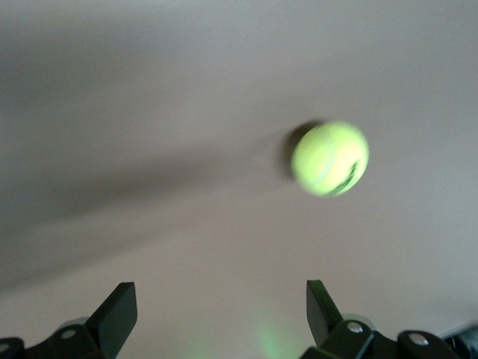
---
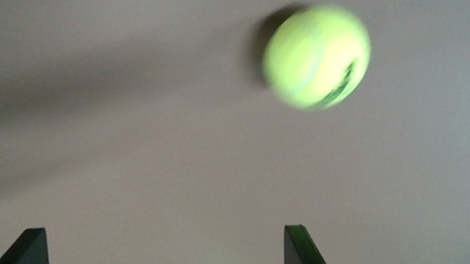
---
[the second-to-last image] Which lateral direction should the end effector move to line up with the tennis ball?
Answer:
Right.
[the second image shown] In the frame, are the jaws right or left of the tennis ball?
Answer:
Left.
